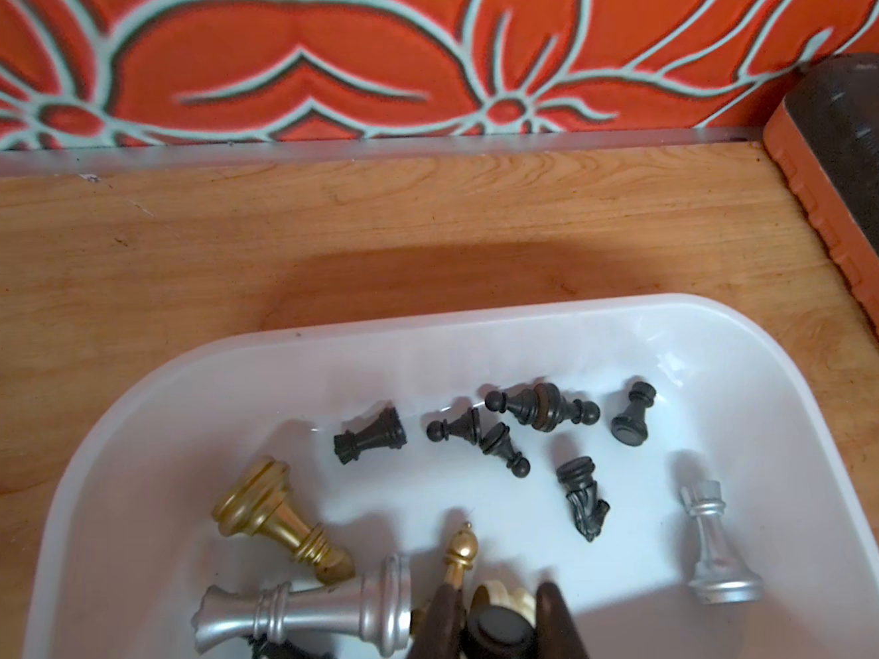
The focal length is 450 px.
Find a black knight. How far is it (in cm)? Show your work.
Position in the image: (582, 498)
Edges: (572, 460), (598, 533)
Span in pixels = √((598 − 572)² + (533 − 460)²) = 77 px
Actual span ≈ 3.2 cm
Depth = focal length × actual span ÷ span in pixels = 450 × 3.2 ÷ 77 = 18.7 cm
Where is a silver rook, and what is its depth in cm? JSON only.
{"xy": [716, 547], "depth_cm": 19.0}
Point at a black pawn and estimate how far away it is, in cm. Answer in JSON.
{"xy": [499, 632], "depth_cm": 8.7}
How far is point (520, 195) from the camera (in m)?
0.262
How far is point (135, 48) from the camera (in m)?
0.205
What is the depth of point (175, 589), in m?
0.153
